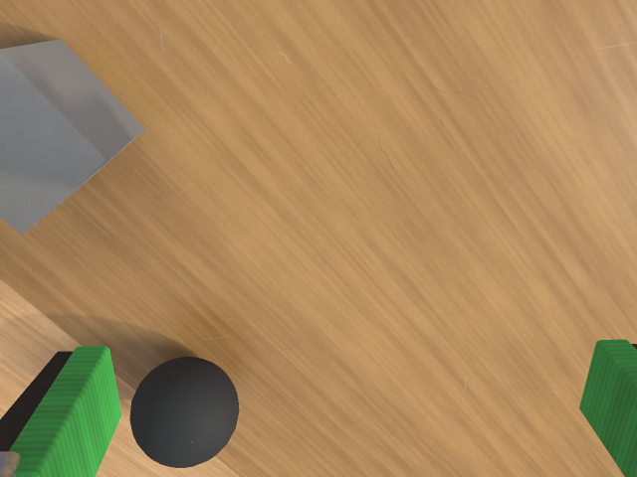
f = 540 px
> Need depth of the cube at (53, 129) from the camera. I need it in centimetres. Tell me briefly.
Roughly 14 cm from the viewpoint.
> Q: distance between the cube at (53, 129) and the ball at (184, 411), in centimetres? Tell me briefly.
Estimated: 10 cm.
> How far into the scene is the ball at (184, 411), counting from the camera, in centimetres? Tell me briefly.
Around 18 cm.
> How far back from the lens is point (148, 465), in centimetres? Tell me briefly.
Somewhere near 24 cm.
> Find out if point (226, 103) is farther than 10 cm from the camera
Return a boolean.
True
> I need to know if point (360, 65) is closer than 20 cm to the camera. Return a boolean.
True
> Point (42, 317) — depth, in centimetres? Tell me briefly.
It's roughly 21 cm from the lens.
